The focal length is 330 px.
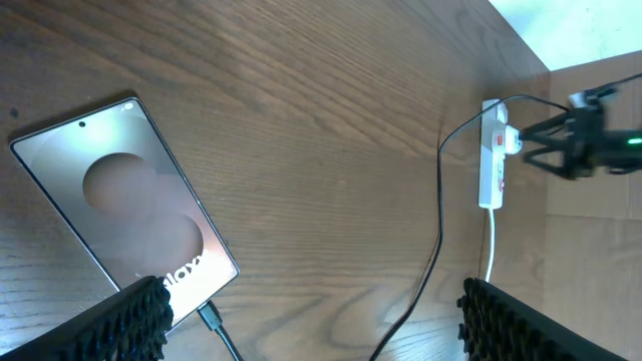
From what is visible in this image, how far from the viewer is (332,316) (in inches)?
14.55

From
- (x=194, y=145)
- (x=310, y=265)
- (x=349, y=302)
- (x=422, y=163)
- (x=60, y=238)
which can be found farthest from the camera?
(x=422, y=163)

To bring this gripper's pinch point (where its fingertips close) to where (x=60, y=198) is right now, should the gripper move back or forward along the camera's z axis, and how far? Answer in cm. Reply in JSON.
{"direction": "forward", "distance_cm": 10.6}

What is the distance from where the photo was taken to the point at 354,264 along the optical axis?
39.2 cm

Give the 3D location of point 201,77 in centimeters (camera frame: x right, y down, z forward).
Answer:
(-10.2, -8.5, 26.8)

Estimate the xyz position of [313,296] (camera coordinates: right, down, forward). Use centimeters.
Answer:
(-1.2, 12.4, 35.0)

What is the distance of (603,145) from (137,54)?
0.58 meters

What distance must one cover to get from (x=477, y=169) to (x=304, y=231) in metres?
0.42

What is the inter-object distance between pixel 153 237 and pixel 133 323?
0.18 metres

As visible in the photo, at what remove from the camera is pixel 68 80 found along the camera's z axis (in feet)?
0.69

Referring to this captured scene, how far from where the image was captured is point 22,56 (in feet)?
0.64

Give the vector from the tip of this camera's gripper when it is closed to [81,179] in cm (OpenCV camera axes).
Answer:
(-15.5, -3.4, 11.3)

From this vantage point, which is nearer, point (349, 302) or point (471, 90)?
point (349, 302)

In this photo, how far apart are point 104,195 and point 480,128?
0.61 meters

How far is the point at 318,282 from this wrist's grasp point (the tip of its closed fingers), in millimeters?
270

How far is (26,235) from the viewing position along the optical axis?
19.7 centimetres

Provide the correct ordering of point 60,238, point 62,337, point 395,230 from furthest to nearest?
point 395,230, point 60,238, point 62,337

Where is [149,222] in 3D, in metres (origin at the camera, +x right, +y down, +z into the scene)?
(-0.126, 0.030, 0.235)

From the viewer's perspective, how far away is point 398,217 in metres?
0.45

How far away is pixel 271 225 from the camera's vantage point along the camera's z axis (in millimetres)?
314

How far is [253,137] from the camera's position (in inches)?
11.82

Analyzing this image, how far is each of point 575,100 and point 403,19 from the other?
301 millimetres

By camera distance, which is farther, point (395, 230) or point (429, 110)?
point (429, 110)

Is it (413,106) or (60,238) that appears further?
(413,106)

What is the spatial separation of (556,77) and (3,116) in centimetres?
114.1

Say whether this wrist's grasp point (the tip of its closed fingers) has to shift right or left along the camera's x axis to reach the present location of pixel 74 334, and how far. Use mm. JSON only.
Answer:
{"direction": "left", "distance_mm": 48}

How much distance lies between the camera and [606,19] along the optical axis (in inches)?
27.85
